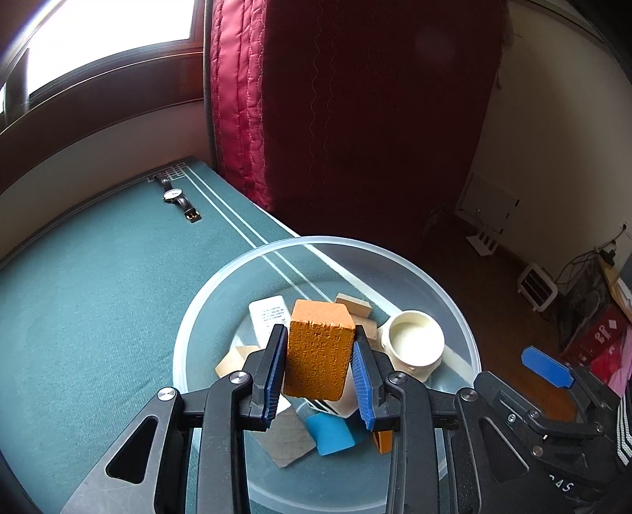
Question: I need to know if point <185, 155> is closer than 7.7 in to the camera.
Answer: no

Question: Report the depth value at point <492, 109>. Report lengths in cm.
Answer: 102.1 cm

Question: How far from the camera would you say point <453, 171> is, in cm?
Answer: 93.5 cm

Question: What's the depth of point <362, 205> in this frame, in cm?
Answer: 46.8 cm

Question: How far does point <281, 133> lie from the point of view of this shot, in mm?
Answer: 272 mm

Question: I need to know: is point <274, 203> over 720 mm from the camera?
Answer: no

